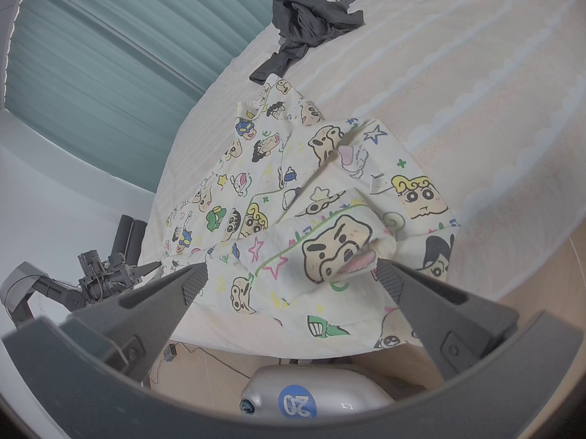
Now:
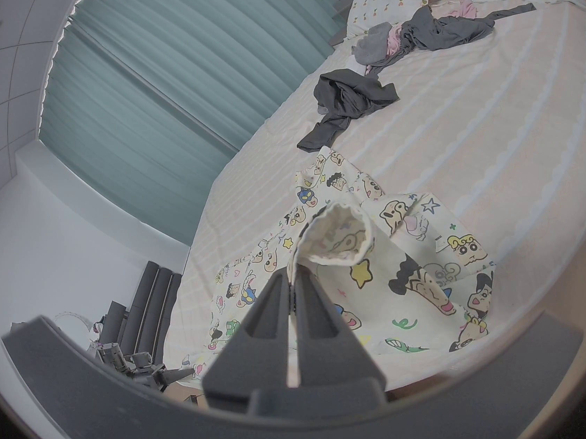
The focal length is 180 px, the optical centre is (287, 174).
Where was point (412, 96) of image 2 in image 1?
[379, 21]
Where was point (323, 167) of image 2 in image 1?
[268, 96]
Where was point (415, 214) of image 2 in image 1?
[353, 144]
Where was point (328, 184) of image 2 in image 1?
[268, 113]
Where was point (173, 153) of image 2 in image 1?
[138, 99]
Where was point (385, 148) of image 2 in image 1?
[336, 73]
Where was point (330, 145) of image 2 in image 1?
[281, 74]
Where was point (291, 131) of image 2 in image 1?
[252, 66]
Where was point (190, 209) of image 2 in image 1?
[160, 158]
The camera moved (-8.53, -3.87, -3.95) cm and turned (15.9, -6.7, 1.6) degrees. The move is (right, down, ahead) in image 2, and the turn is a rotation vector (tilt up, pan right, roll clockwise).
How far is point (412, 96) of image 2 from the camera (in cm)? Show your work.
Same point in image 1: (379, 21)
Lens distortion: too large to triangulate
Depth by eye ≈ 34.1 cm
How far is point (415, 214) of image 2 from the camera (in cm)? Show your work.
Same point in image 1: (353, 144)
Lens distortion: too large to triangulate
Depth by eye ≈ 21.1 cm
